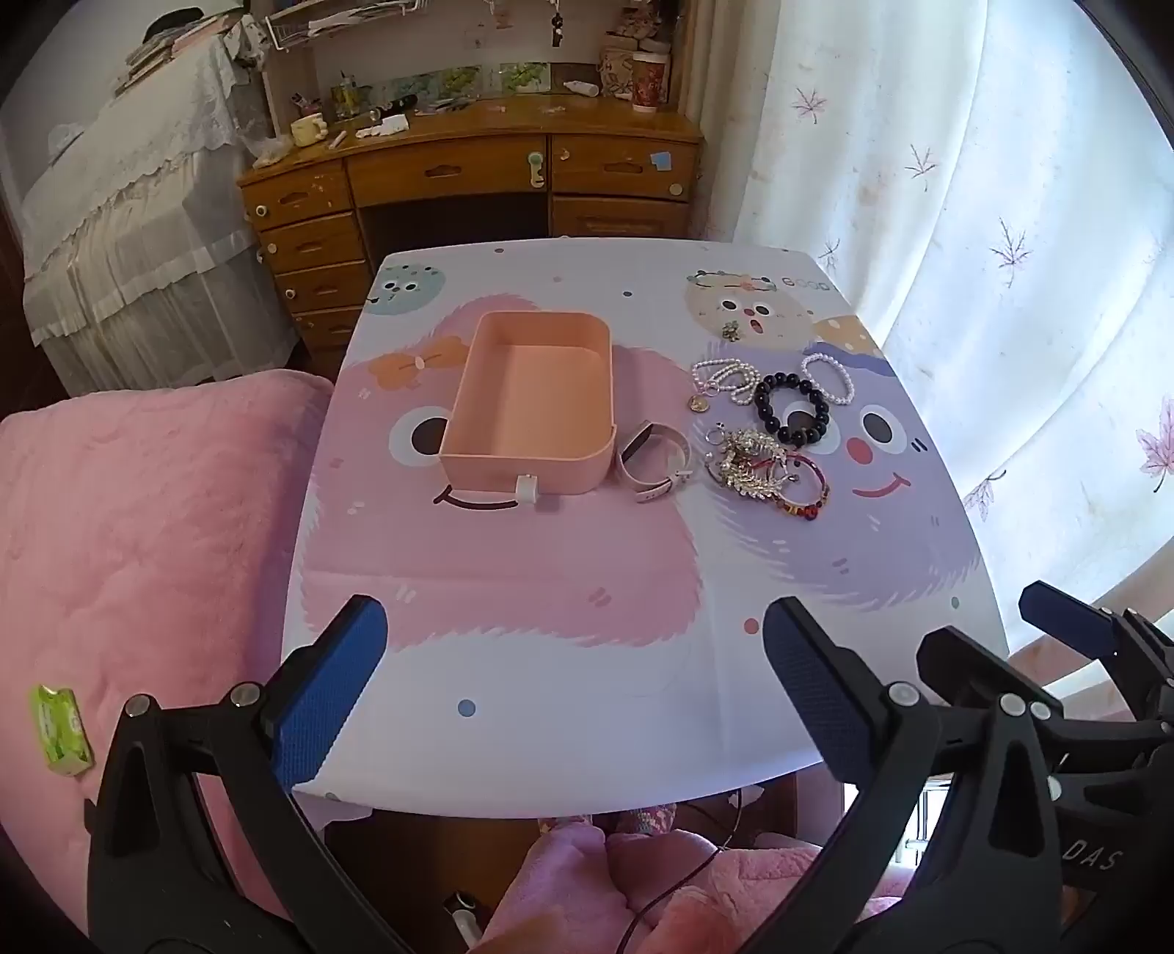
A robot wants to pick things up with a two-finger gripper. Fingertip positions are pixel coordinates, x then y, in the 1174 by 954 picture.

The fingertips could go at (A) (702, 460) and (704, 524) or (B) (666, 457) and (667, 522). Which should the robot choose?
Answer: B

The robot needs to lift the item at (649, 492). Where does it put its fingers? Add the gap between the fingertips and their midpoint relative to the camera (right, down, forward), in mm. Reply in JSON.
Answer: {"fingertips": [[660, 463], [660, 520]], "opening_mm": 55, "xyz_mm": [70, 25, 370]}

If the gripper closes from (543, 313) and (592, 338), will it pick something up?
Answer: No

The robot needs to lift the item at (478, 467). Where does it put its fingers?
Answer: [[447, 385], [497, 419]]

